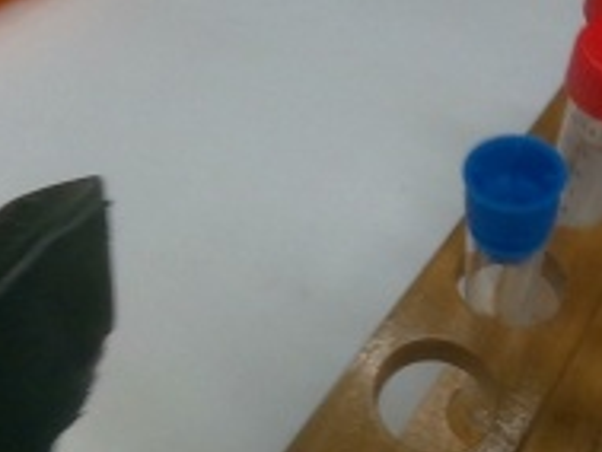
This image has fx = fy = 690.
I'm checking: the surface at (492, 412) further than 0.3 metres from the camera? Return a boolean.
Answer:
false
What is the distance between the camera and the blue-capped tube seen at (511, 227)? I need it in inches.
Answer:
about 4 inches
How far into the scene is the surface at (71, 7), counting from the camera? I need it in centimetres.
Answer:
about 39 centimetres
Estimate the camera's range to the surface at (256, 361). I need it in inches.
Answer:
about 9 inches
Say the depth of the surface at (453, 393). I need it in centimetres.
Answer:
about 19 centimetres
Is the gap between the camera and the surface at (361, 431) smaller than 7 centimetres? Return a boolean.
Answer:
false
